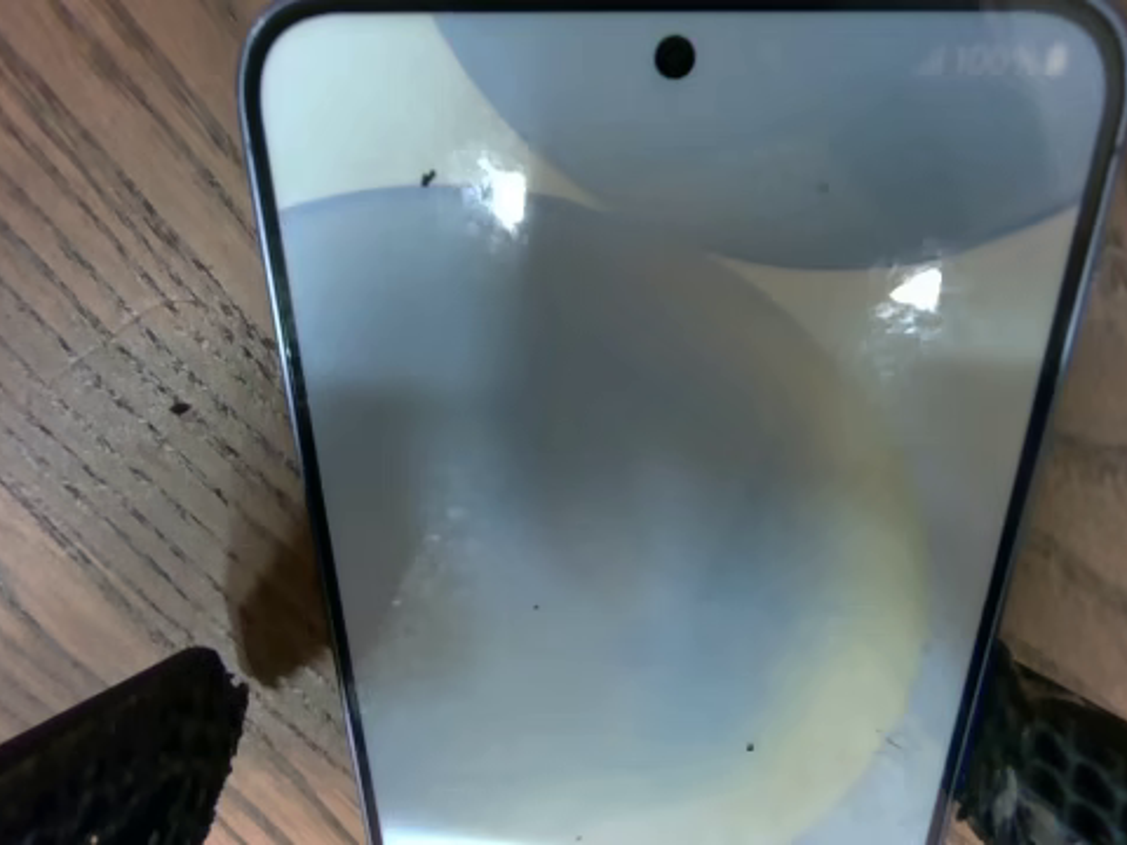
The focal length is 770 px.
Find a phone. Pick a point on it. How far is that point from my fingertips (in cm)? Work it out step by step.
Where the fingertips would meet: pixel (597, 693), depth ≈ 9.5 cm
Phone: pixel (679, 242), depth ≈ 6.9 cm
Ahead = object depth − fingertip depth = 6.9 − 9.5 = -2.6 cm
Right of the fingertips ≈ 0.8 cm
Down from the fingertips ≈ -5.0 cm
Total distance = √(ahead² + right² + down²) = √((-2.6)² + 0.8² + (-5.0)²) = 5.7 cm
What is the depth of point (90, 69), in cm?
7.4
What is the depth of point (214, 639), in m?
0.100
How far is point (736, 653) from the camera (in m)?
0.086
